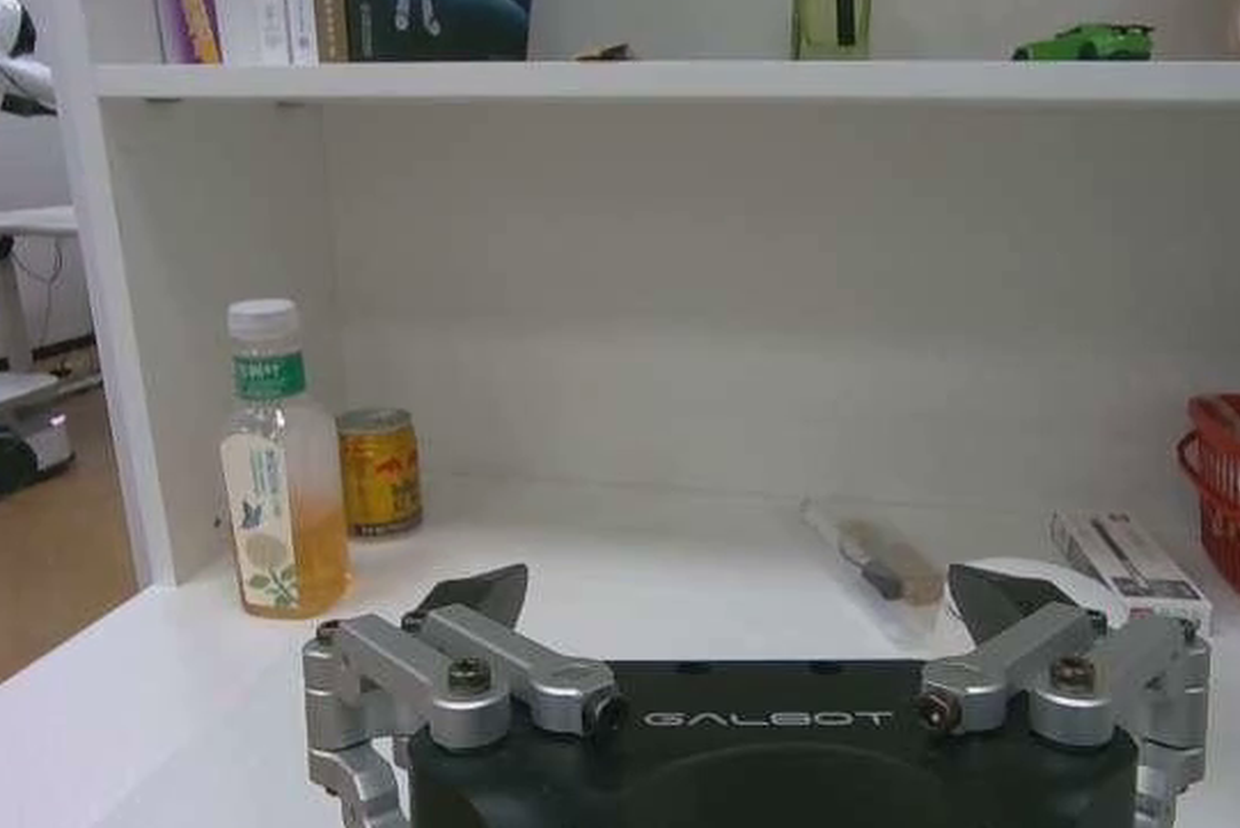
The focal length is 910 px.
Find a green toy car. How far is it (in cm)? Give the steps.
Pixel: (1085, 42)
Edge pixels: (1027, 42), (1151, 42)
Size in pixels = 1151 − 1027 = 124 px
Physical size ≈ 6.9 cm
Distance from the camera = focal length × physical size ÷ size in pixels = 910 × 6.9 ÷ 124 = 50.6 cm
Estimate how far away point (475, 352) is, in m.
0.801
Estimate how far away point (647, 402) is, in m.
0.788
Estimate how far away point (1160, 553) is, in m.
0.638
